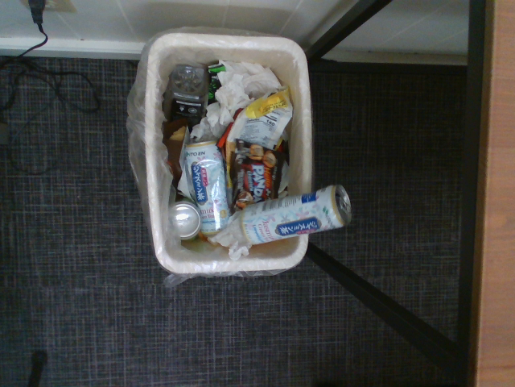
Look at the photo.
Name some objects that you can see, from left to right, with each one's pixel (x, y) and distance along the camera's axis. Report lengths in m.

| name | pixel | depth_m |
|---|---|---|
| black power cable | [19, 67] | 1.032 |
| white trash bin | [148, 155] | 0.658 |
| silver can | [184, 216] | 0.719 |
| silver can | [207, 182] | 0.741 |
| crumpled white tissue | [210, 127] | 0.751 |
| crumpled white tissue | [232, 237] | 0.719 |
| crumpled white tissue | [232, 97] | 0.708 |
| brown snack wrapper | [256, 176] | 0.733 |
| crumpled white tissue | [257, 81] | 0.729 |
| yellow white snack wrapper | [263, 122] | 0.713 |

